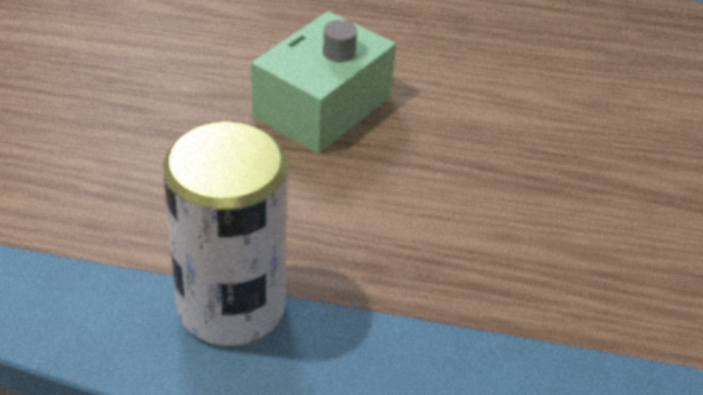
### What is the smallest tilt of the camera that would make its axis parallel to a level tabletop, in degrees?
44

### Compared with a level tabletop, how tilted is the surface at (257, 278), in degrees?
90

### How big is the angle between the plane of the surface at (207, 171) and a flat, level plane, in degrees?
0

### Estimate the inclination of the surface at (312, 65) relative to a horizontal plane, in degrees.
0

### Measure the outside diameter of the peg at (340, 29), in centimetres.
2.4

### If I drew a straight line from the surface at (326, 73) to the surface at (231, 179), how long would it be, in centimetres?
20.7

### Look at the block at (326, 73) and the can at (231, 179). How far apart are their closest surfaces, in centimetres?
11.8

